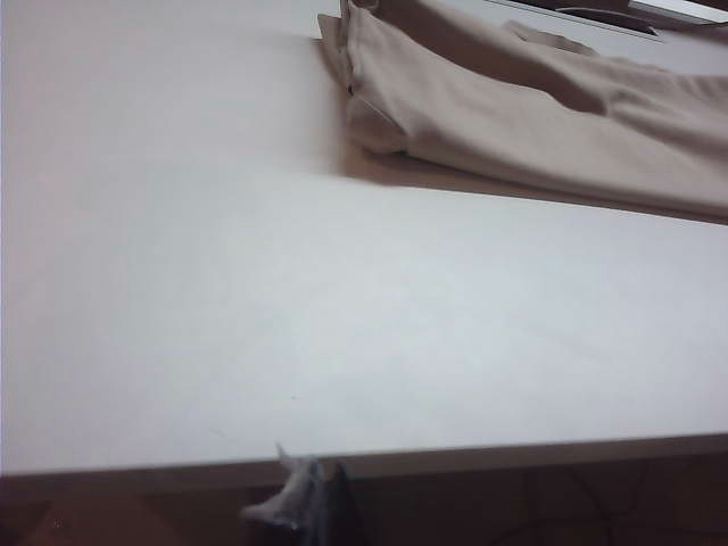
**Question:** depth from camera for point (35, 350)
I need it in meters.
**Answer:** 0.20 m

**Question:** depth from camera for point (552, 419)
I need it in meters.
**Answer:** 0.24 m

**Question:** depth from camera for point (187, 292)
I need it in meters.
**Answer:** 0.24 m

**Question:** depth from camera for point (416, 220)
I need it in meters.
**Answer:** 0.31 m

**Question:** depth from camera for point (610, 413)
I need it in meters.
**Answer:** 0.25 m

